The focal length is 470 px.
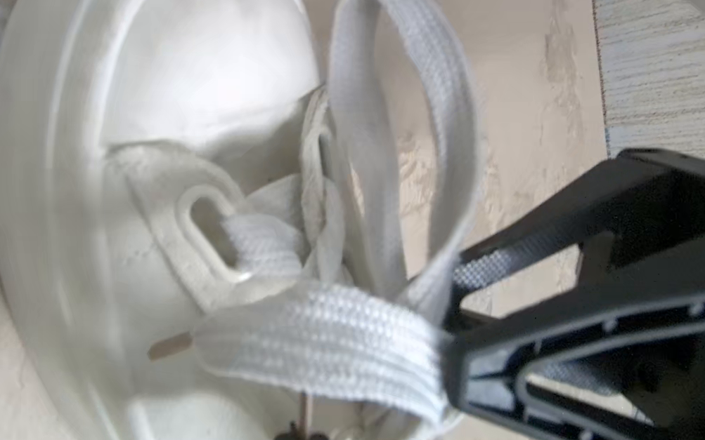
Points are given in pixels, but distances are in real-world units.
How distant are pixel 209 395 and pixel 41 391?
0.054 m

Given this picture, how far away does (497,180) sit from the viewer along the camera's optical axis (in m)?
0.335

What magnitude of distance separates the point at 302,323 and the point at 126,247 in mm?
42

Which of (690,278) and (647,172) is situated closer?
(690,278)

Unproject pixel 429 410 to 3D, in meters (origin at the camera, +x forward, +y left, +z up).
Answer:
(0.101, -0.015, -0.036)

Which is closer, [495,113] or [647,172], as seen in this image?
[647,172]

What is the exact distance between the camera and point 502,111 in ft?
1.113

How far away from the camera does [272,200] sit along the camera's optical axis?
4.60 inches

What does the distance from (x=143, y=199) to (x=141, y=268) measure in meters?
0.014

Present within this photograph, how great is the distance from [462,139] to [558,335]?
0.146ft

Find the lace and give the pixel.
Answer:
(314, 346)

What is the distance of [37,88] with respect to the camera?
0.094 m

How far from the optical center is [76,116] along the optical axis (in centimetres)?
9.2

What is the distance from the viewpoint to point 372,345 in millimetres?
93

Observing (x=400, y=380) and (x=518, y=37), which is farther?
(x=518, y=37)

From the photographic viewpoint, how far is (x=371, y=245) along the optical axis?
11.9 cm

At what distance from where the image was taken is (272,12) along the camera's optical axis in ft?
0.380

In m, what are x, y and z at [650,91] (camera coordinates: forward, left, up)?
(0.547, -0.322, 0.133)
